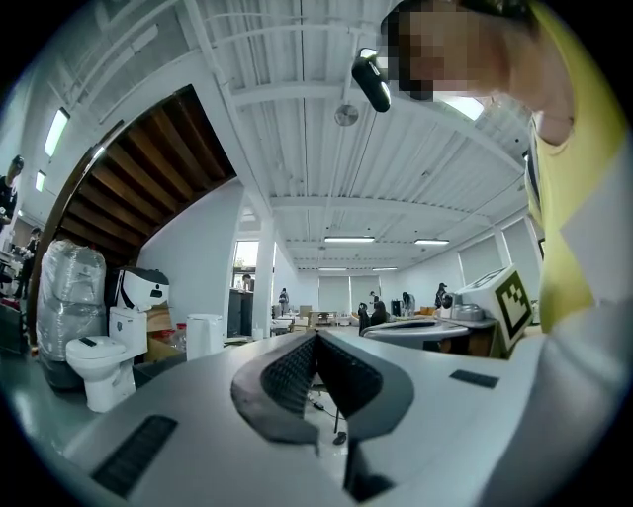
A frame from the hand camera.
(1) What's the camera's distance to point (265, 273)? Roughly is fine. Say it as you would aloud.
Solution: Two hundred forty-eight centimetres
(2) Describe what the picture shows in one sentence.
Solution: A fisheye view over a gripper's dark jaws shows a large white-ceilinged room with a wooden staircase, a white toilet, and a person in a yellow top whose face is blurred out.
(3) Which object lies further away from the lens, point (224, 232) or the point at (205, 335)?
Solution: Point (224, 232)
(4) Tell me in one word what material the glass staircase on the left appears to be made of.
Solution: Wood
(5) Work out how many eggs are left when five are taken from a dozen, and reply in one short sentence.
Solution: Seven eggs are left.
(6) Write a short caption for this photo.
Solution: Fisheye gripper view of a workshop
